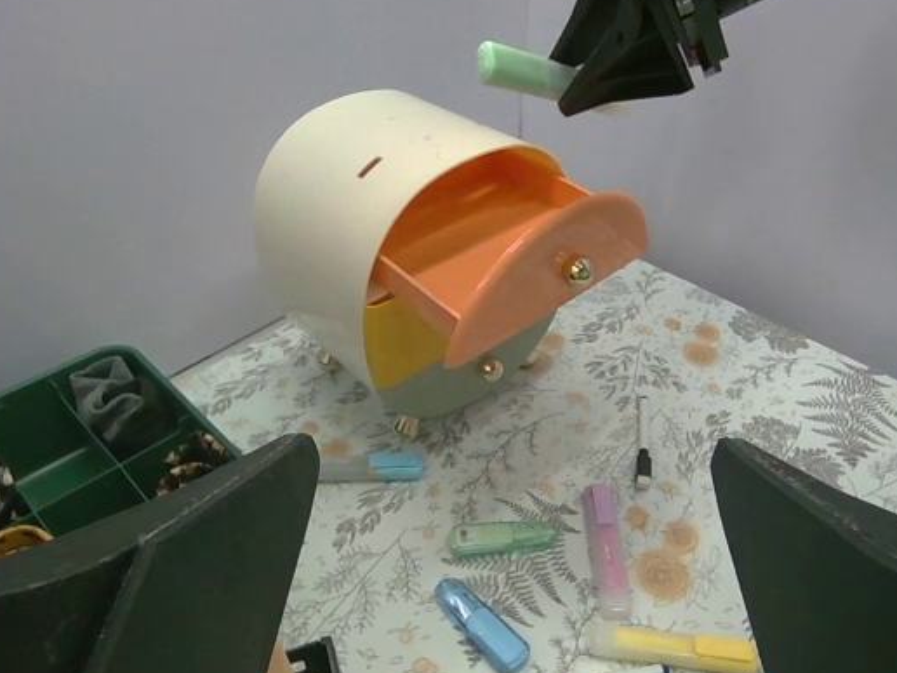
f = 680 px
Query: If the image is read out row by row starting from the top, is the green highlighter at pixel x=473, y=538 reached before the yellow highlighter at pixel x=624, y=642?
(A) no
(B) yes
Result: (B)
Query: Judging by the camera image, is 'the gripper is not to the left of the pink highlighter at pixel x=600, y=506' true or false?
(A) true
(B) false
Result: (B)
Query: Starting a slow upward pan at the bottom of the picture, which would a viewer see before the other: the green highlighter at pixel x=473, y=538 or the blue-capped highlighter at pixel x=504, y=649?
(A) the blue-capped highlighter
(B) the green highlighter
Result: (A)
